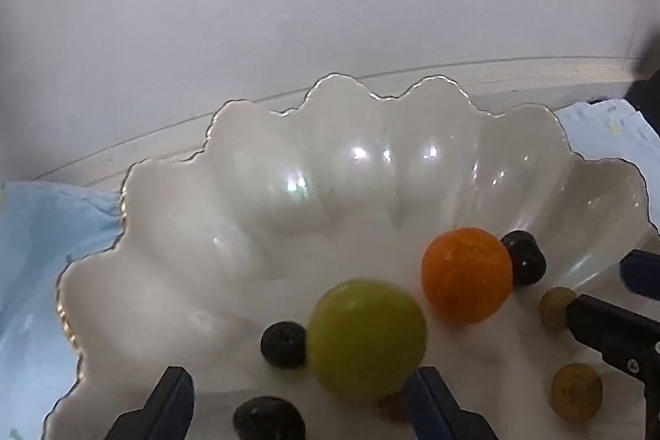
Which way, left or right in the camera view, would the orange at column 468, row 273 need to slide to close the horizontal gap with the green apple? left
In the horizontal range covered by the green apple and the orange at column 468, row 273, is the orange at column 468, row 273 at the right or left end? right
